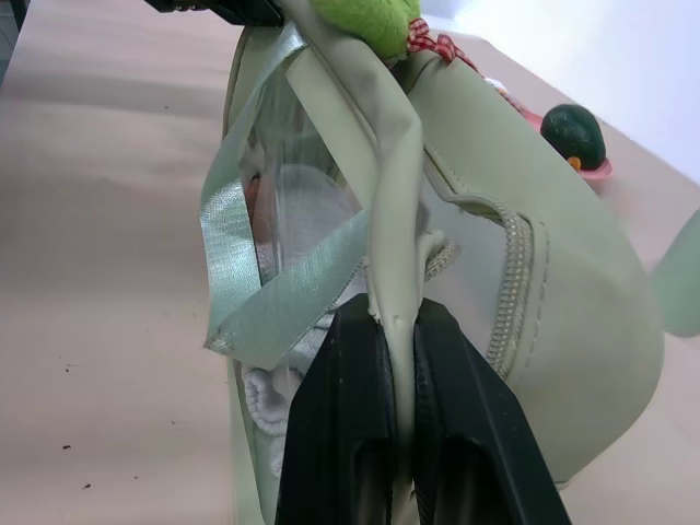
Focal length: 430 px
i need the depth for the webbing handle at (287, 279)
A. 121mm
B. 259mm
A. 121mm
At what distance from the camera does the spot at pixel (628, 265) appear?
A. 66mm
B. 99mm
B. 99mm
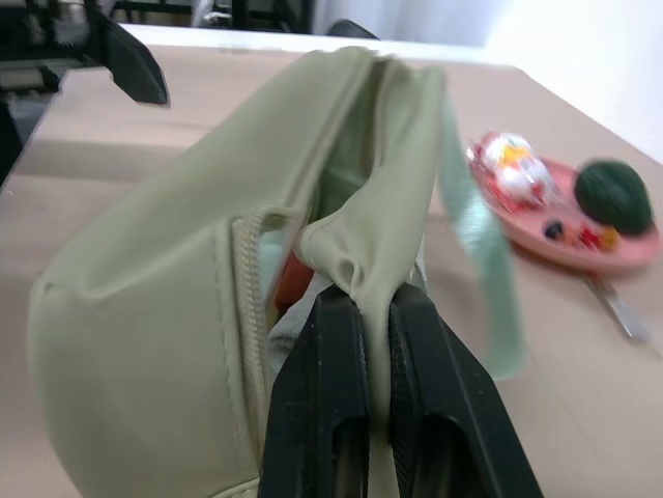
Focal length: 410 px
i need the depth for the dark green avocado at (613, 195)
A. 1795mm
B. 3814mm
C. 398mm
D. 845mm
C. 398mm
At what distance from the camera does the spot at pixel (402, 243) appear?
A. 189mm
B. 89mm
B. 89mm
